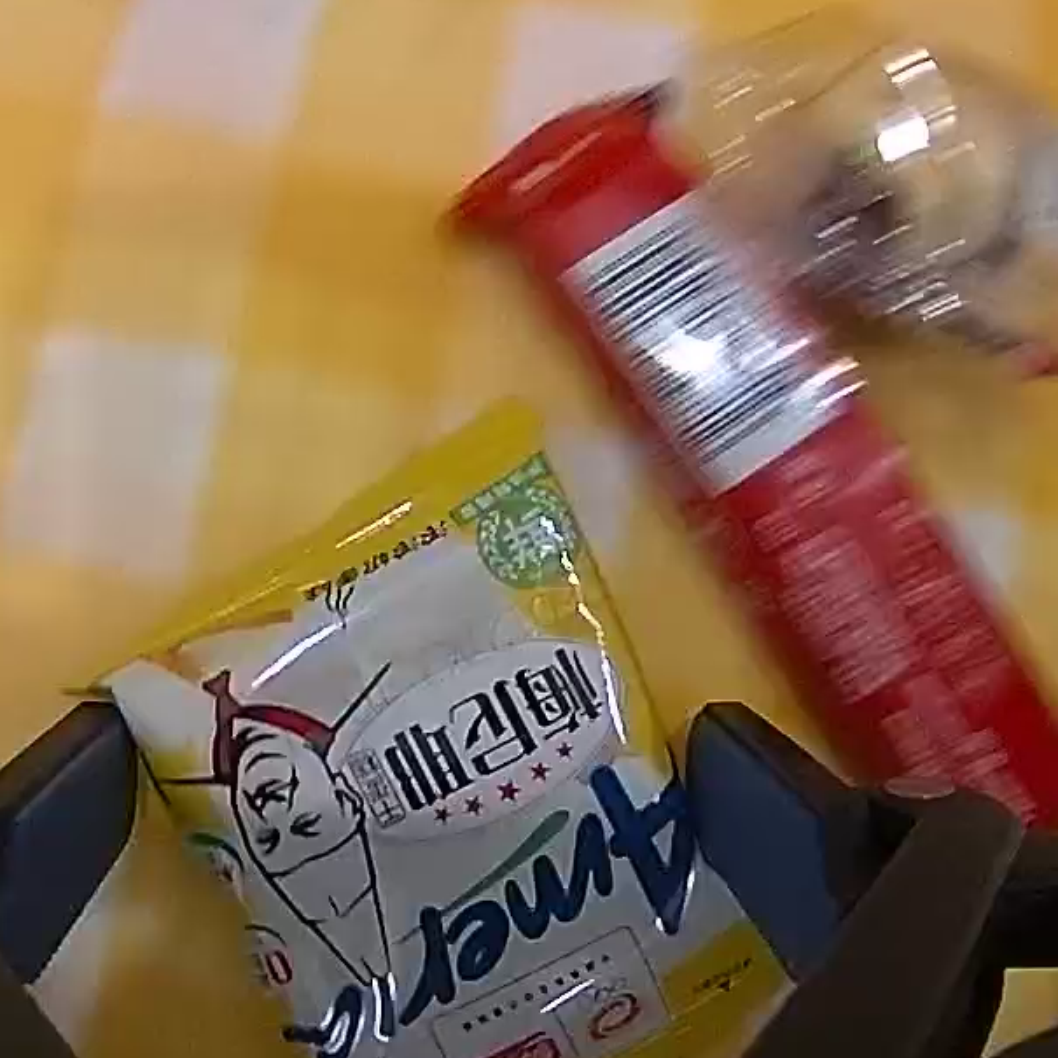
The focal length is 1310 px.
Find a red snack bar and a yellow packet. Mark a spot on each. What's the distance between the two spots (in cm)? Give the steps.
Red snack bar: pixel (808, 509), depth ≈ 15.5 cm
Yellow packet: pixel (401, 731), depth ≈ 14.0 cm
Offset in the image plane ≈ 5.5 cm
Depth offset = 15.5 - 14.0 = 1.5 cm
Total distance = sqrt(offset in the image plane^2 + depth offset^2) = sqrt(5.5^2 + 1.5^2) = 5.7 cm
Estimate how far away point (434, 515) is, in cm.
14.8
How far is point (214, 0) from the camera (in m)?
0.186
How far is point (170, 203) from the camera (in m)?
0.178
